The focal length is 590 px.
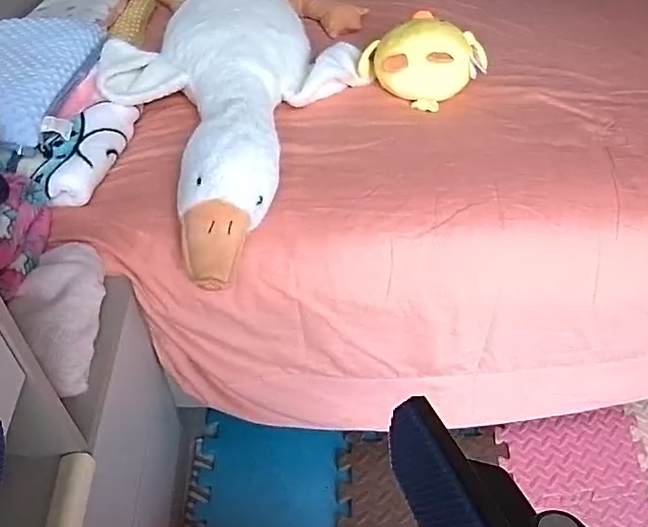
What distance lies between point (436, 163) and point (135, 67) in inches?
21.48

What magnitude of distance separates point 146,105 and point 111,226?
353 mm

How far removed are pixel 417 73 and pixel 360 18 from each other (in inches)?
13.98

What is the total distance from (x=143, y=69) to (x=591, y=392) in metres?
0.982

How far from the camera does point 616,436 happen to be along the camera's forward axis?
0.990 meters

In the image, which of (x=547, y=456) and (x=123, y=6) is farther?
(x=123, y=6)

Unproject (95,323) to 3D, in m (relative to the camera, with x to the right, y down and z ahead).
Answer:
(-0.273, 0.073, 0.667)

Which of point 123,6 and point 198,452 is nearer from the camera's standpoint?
point 198,452

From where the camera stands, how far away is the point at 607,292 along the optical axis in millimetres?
808

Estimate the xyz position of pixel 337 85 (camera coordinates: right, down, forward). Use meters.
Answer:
(0.031, -0.315, 1.016)

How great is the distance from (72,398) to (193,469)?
44.3 centimetres

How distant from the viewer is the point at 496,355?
878 millimetres

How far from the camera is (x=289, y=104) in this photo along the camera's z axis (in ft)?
3.199

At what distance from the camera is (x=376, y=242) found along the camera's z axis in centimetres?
76.7

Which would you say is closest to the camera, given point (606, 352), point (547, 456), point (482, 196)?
point (482, 196)

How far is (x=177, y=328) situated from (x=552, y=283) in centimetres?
53.8

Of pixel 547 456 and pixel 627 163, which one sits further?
pixel 547 456

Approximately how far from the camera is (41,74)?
0.839 m

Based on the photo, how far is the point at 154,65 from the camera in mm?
962

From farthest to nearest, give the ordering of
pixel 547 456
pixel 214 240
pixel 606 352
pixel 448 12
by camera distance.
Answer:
pixel 448 12, pixel 547 456, pixel 606 352, pixel 214 240

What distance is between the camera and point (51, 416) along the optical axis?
1.634 ft

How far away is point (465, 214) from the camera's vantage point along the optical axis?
30.81 inches

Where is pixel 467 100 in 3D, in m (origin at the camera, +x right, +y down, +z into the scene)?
(0.263, -0.283, 0.996)
